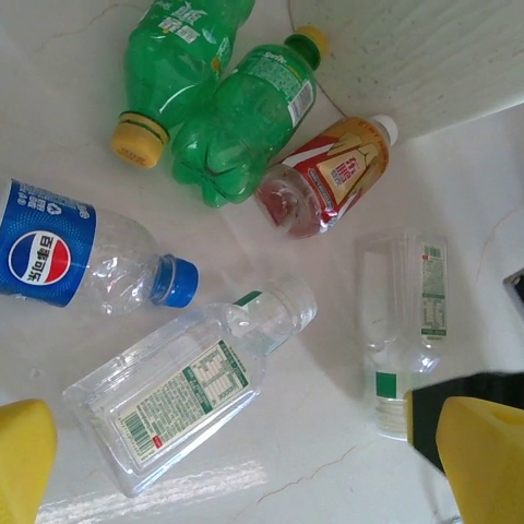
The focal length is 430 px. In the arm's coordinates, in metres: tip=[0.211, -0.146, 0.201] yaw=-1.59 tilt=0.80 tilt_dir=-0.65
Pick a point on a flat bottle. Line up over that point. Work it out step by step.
Flat bottle: at (178, 393)
Where the gripper would land: (92, 373)
Offset right in the image ≈ 0.036 m
Offset up in the image ≈ -0.010 m
Image right, in the arm's axes = (cos(yaw), sin(yaw)) = (cos(-1.59), sin(-1.59)) = (-0.019, -1.000)
Image up, in the arm's axes = (-sin(yaw), cos(yaw)) = (1.000, -0.019)
Move = offset right × image right + offset up × image up = 0.036 × (-0.019, -1.000) + (-0.010) × (1.000, -0.019) = (-0.011, -0.036) m
New position = tip + move = (0.211, -0.146) + (-0.011, -0.036) = (0.200, -0.182) m
Length of the move = √((-0.011)² + (-0.036)²) = 0.038 m
Lined up before the move (within 0.02 m)? 0.038 ≥ 0.02, so no
